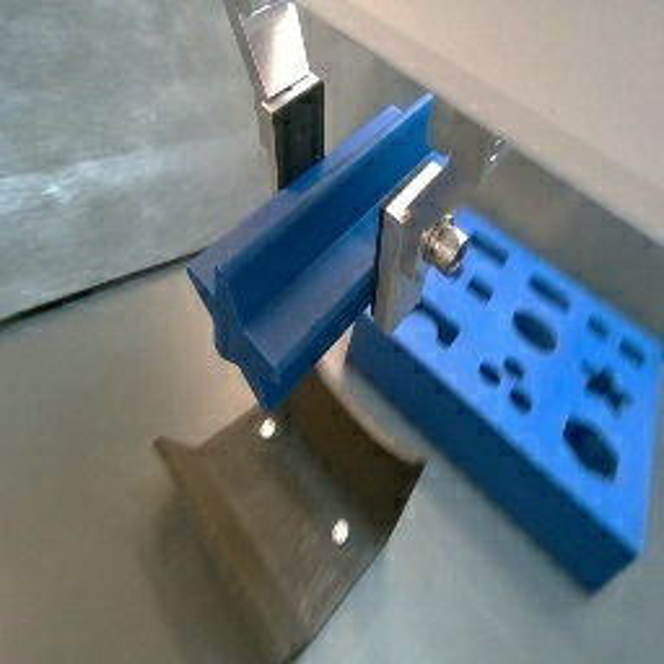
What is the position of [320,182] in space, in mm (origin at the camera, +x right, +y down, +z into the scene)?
(-1, -35, 126)

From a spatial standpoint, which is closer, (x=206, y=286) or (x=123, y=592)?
(x=206, y=286)

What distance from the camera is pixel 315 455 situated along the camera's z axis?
29.5 centimetres

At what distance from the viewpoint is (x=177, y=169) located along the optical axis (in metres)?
0.39

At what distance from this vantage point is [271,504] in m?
0.27

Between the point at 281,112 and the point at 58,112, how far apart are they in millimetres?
308

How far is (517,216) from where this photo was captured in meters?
0.56

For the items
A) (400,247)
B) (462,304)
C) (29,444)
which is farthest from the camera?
(462,304)

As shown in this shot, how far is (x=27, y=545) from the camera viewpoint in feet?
0.75

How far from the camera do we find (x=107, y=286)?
354 mm

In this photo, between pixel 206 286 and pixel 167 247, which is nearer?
pixel 206 286

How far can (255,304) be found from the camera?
0.12 m

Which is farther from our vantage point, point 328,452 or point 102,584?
point 328,452

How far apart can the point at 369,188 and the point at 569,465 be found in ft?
0.79

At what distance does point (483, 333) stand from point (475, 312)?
0.066 ft

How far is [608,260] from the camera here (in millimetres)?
504

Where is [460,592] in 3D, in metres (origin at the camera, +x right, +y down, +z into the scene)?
(0.090, 0.130, 0.268)

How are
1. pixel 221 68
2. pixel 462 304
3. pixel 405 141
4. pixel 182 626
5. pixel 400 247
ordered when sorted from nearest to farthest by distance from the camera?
1. pixel 400 247
2. pixel 405 141
3. pixel 182 626
4. pixel 462 304
5. pixel 221 68

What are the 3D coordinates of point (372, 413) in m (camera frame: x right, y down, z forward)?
(0.040, 0.051, 0.339)

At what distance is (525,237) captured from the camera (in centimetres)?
56.2

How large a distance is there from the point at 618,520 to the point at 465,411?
0.355 ft

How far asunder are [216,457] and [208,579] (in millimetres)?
60

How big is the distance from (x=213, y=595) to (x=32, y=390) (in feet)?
0.56
